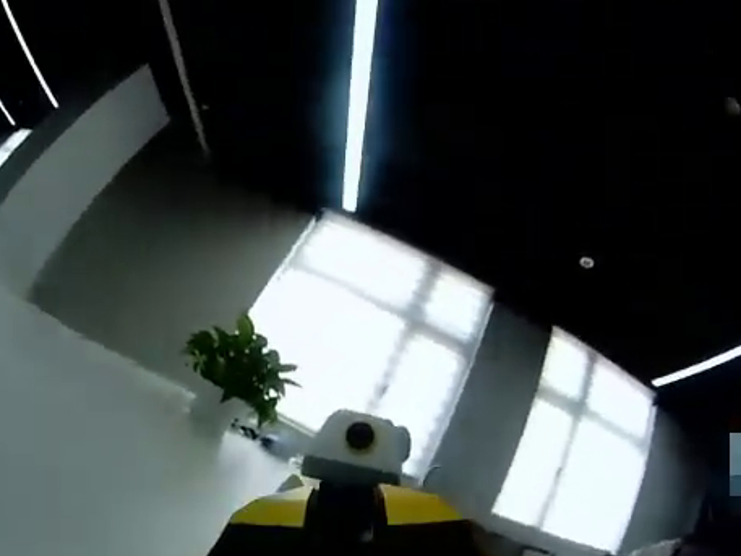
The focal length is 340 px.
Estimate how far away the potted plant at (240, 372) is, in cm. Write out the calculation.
Real span ≈ 27.4 cm
Edges: (204, 378), (290, 364)
Span in the image = √((290 − 204)² + (378 − 364)²) = 87 px
Depth = focal length × real span / span in the image = 340 × 27.4 / 87 = 107.1 cm
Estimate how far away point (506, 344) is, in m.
2.641
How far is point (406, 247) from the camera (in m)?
2.964
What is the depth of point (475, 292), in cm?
286.5
